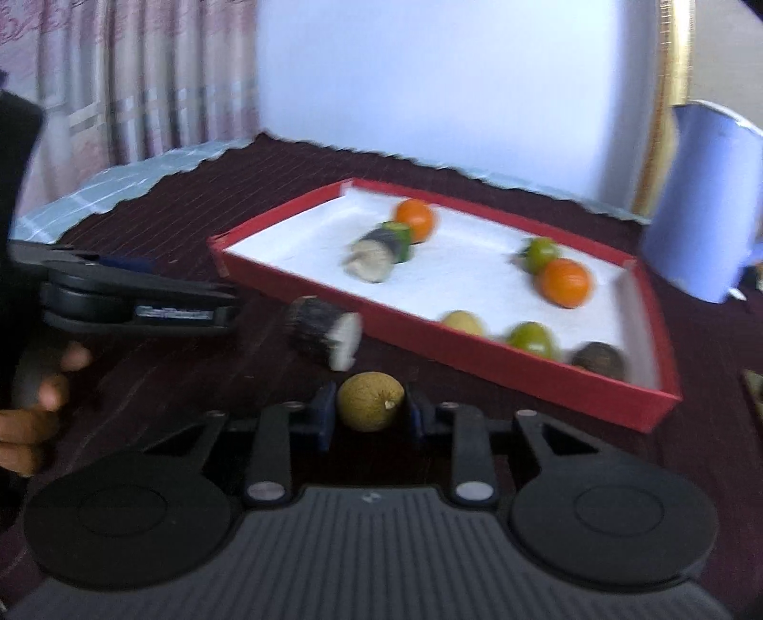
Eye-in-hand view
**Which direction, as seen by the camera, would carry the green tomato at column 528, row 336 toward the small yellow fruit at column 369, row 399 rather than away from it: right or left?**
Left.

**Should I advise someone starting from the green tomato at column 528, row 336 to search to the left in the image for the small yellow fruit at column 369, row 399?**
Yes.

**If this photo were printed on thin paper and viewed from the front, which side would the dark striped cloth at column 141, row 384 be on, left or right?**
Left.

